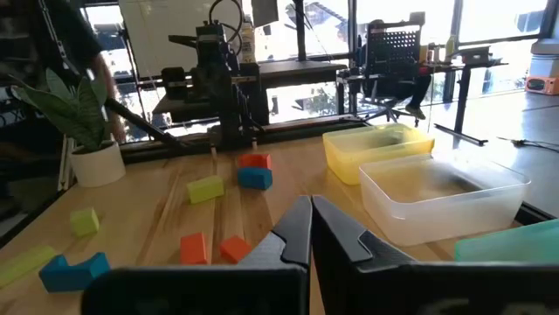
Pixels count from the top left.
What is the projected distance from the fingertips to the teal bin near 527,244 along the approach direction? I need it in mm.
130 mm along the approach axis.

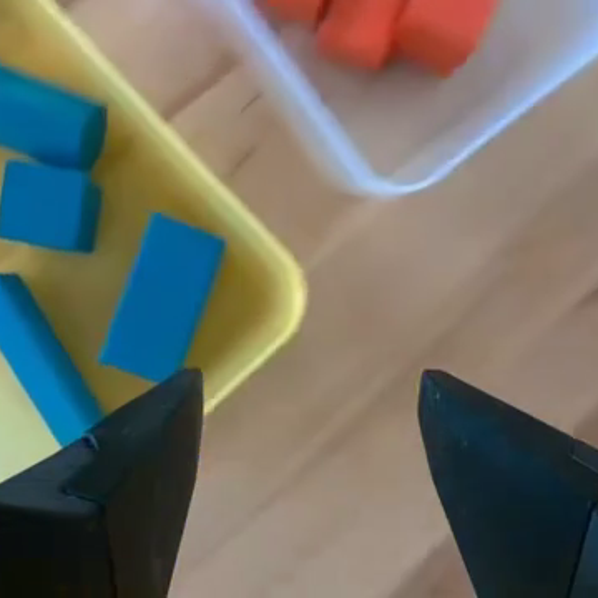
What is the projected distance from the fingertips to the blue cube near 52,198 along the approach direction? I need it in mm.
101 mm along the approach axis.

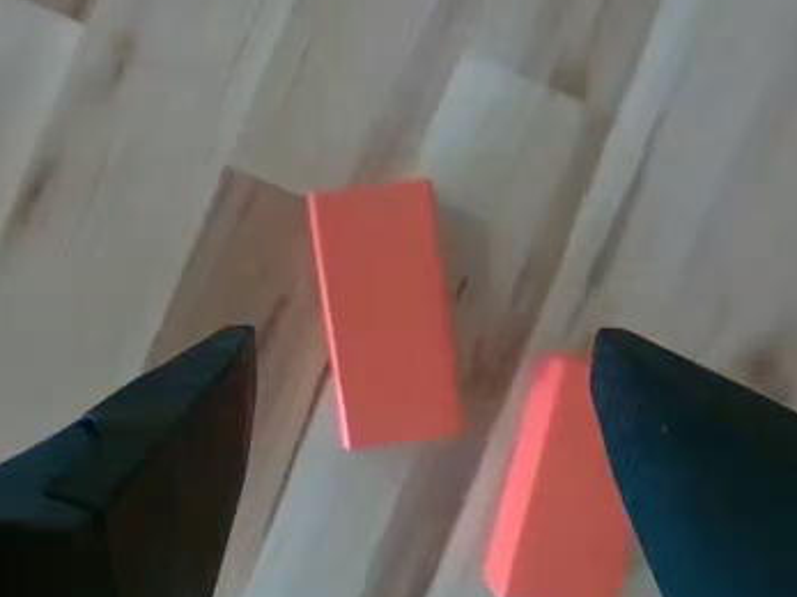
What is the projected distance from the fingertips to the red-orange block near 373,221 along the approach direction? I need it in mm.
66 mm along the approach axis.

